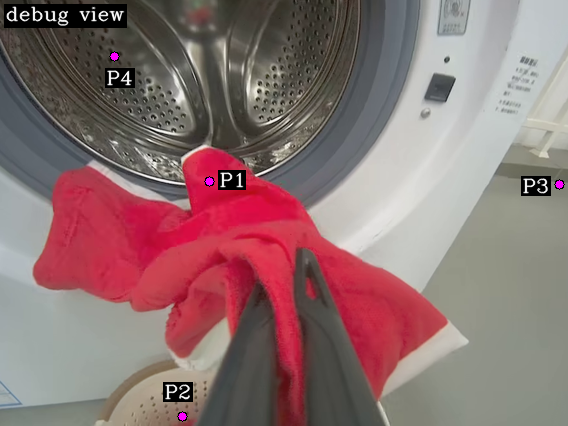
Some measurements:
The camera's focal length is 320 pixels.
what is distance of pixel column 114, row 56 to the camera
20.8 inches.

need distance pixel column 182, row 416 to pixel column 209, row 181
13.0 inches.

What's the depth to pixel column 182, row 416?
15.8 inches.

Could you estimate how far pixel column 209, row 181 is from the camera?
10.6 inches.

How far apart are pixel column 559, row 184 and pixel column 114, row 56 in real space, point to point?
73.4 inches.

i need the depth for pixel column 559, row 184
56.2 inches.

